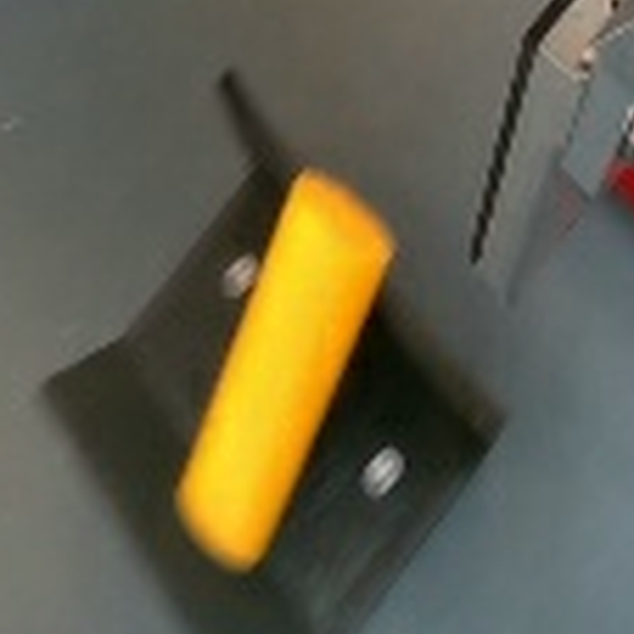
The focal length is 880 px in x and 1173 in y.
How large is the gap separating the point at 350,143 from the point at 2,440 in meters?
0.164

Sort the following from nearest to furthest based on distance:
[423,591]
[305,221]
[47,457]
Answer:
[305,221] → [423,591] → [47,457]

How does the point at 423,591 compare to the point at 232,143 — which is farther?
the point at 232,143

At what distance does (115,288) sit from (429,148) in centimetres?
13.2

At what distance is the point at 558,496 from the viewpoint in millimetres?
322

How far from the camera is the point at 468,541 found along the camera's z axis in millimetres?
323

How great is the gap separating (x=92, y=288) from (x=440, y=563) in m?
0.156

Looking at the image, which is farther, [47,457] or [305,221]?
[47,457]

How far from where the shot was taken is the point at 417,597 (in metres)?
0.322

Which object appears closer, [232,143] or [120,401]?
[120,401]

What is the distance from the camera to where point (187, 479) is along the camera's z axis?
312 millimetres

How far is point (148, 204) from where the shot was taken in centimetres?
35.4

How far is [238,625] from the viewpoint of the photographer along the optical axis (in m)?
0.300

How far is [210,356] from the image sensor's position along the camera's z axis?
0.335 m

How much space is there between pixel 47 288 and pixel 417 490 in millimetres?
159

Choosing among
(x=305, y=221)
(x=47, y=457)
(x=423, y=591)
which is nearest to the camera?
(x=305, y=221)

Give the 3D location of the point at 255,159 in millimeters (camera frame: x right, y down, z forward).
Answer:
(-23, -44, 323)

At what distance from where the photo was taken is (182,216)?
1.155ft

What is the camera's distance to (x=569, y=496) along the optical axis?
0.322 meters

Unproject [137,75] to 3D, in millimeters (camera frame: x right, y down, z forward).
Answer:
(-77, -77, 363)

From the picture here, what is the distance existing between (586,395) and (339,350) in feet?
0.347

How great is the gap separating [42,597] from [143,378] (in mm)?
72

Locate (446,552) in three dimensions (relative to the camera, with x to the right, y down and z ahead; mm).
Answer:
(45, 62, 323)
